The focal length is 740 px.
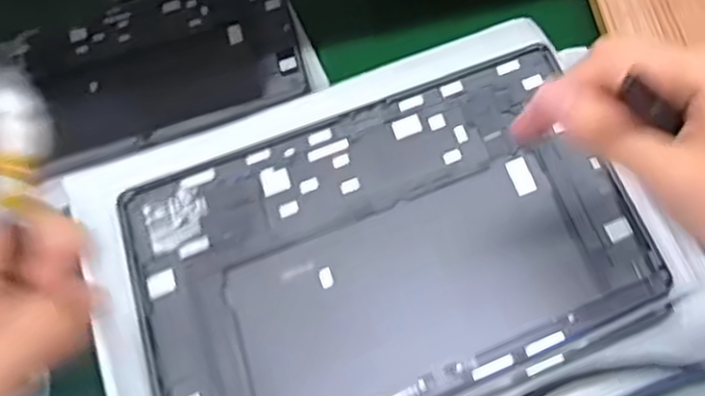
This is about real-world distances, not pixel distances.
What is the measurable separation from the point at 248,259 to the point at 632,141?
23.3cm

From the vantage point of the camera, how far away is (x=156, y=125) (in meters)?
0.636

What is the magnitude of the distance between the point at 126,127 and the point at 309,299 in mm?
298

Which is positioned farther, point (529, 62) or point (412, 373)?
point (529, 62)

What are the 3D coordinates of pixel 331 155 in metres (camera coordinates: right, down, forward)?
(-0.010, -0.025, 0.438)

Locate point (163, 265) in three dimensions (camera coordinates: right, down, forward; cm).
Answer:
(-9.3, 3.3, 43.0)

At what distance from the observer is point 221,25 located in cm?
67.6

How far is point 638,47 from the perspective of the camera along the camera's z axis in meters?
0.265

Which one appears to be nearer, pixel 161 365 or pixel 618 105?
pixel 618 105

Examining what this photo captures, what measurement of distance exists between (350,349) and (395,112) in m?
0.135

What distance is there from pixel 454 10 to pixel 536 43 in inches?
9.49

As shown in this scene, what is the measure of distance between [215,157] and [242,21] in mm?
256

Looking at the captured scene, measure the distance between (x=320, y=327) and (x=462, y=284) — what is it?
7.4 centimetres

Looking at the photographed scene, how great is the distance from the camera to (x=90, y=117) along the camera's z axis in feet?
2.130

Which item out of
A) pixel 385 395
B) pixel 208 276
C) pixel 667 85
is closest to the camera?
pixel 667 85

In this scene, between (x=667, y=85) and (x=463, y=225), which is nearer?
(x=667, y=85)

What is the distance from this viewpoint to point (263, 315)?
410 mm

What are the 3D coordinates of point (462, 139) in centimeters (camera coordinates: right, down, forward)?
(6.3, -3.4, 42.7)

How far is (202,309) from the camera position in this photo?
0.418 metres

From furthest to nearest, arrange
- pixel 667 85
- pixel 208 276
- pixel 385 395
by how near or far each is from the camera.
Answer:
pixel 208 276 > pixel 385 395 > pixel 667 85

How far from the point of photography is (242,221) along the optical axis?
432 millimetres

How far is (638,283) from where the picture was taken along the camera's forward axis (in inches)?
14.71

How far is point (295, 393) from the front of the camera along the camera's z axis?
0.393 meters
